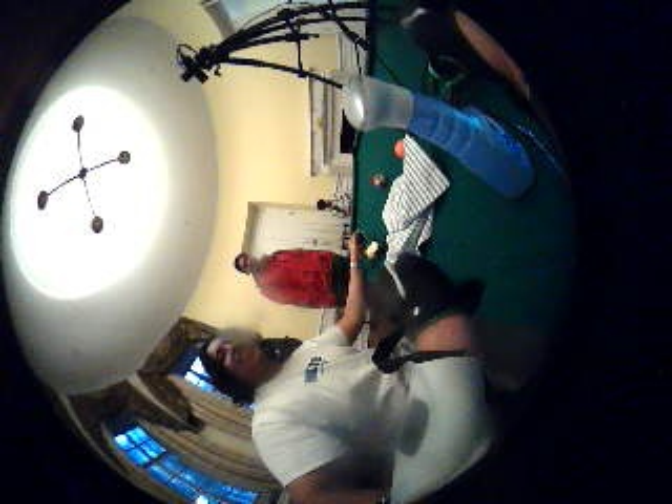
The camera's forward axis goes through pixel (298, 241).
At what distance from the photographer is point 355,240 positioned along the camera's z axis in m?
0.755

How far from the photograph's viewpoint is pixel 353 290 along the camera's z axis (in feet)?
2.278

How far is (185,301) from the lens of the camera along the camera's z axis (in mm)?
2824

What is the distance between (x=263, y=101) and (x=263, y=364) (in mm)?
3486

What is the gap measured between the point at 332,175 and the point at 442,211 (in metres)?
2.818

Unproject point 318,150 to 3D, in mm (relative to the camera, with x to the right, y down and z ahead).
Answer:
(354, -1577, 2583)

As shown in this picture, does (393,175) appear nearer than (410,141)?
No

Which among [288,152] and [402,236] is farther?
[288,152]

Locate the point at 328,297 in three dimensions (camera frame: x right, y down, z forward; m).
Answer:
(0.251, 0.459, 1.268)

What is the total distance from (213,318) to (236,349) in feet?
9.516

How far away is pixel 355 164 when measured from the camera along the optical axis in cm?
136.8

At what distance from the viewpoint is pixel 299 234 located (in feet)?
11.112

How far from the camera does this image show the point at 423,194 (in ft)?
0.926

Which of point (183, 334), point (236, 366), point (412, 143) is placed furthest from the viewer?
point (183, 334)

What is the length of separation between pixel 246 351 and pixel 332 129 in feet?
9.569

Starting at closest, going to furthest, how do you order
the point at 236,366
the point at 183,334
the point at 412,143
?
the point at 412,143 → the point at 236,366 → the point at 183,334

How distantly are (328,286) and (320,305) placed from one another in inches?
8.21

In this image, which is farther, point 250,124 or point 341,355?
point 250,124

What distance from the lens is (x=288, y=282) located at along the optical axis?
1.359 meters

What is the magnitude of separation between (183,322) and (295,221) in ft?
10.014

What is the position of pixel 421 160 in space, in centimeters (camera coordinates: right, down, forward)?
(25.6, -16.7, 26.3)

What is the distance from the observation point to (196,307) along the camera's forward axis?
9.522ft

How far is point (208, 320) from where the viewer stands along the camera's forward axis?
8.986 ft
